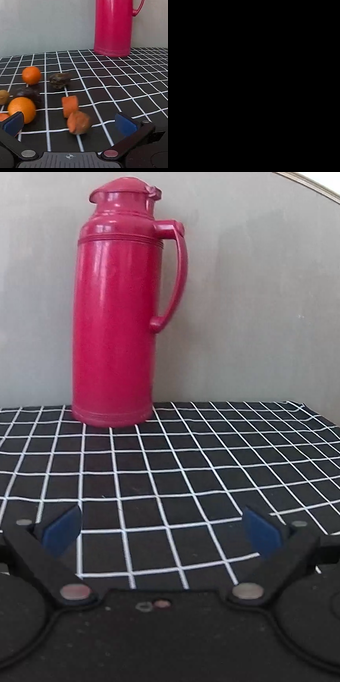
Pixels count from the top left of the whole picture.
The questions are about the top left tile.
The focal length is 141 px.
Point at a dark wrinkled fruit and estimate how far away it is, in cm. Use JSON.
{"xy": [60, 79], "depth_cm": 26.3}
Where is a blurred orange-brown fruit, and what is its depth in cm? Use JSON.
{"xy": [78, 122], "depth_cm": 16.5}
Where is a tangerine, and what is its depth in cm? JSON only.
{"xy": [31, 75], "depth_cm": 27.3}
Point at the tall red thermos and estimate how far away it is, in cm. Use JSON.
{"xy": [115, 4], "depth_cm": 37.3}
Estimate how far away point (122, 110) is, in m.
0.217
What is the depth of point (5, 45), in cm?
47.8
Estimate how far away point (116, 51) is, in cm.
43.2
